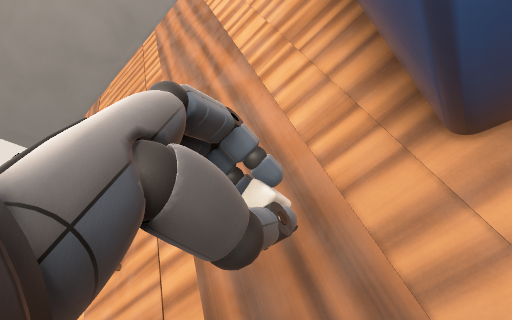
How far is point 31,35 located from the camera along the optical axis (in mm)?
2136

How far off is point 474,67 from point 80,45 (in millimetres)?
2861

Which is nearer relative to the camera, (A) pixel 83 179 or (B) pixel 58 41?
(A) pixel 83 179

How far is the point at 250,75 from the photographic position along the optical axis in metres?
0.39

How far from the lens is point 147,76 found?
0.69 meters

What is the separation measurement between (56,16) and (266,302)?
9.086 ft

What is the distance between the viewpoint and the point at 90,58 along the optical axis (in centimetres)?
238.0

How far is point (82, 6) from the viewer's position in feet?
6.94

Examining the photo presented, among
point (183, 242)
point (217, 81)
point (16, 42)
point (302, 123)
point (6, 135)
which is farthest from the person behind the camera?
point (6, 135)

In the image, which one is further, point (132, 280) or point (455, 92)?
point (132, 280)

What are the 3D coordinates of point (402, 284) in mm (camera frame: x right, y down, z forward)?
(96, 82, 174)

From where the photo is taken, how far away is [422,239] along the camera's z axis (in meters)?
0.18

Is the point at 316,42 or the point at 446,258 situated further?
the point at 316,42

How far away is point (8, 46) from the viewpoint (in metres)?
2.14

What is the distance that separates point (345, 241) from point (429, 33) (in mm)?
149

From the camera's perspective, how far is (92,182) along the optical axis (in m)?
0.05

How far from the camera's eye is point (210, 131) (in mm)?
133

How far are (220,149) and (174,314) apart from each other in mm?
233

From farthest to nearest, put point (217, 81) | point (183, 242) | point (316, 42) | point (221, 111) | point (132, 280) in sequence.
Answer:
point (217, 81)
point (132, 280)
point (316, 42)
point (221, 111)
point (183, 242)

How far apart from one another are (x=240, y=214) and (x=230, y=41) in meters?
0.45

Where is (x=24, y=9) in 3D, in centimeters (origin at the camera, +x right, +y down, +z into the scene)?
(-176.3, -114.6, 201.8)

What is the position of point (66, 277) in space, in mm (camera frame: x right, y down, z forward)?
(-33, 21, 47)

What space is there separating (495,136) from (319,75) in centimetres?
17.3
